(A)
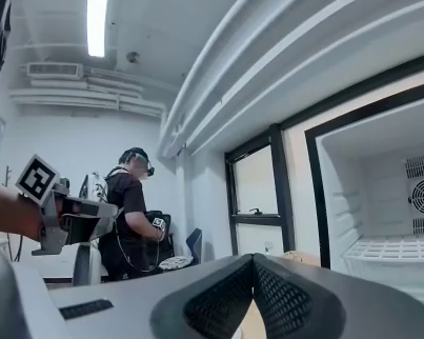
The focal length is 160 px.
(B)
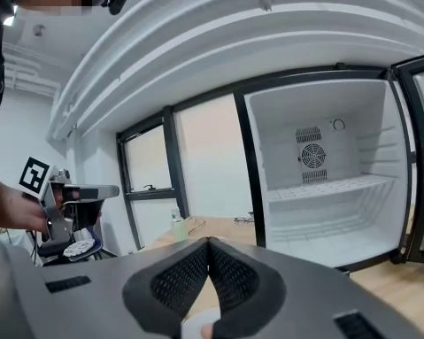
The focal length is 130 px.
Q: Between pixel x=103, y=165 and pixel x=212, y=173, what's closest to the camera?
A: Pixel x=212, y=173.
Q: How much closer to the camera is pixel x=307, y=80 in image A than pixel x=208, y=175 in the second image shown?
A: 0.41 m.
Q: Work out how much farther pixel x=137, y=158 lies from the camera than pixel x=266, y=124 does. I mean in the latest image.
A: 1.10 m.
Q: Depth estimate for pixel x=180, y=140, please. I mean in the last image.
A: 1.30 m.
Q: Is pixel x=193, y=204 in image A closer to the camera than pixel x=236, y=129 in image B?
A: Nope.
